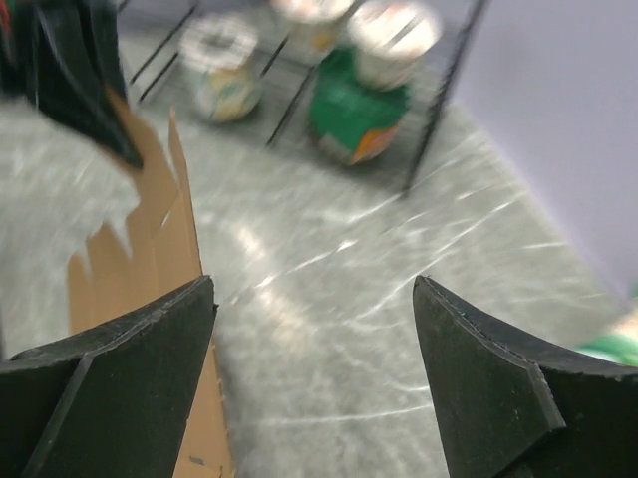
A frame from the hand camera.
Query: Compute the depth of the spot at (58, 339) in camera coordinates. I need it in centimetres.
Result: About 44.8 centimeters
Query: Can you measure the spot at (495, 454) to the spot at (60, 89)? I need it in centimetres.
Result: About 32.3 centimeters
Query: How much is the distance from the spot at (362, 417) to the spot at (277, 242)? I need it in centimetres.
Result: About 23.8 centimeters
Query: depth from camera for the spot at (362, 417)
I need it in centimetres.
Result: About 43.7 centimeters
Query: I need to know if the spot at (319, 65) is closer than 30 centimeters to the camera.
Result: No
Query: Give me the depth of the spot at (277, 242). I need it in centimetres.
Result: About 52.3 centimeters
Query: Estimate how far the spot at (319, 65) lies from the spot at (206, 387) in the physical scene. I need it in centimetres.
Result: About 40.4 centimeters
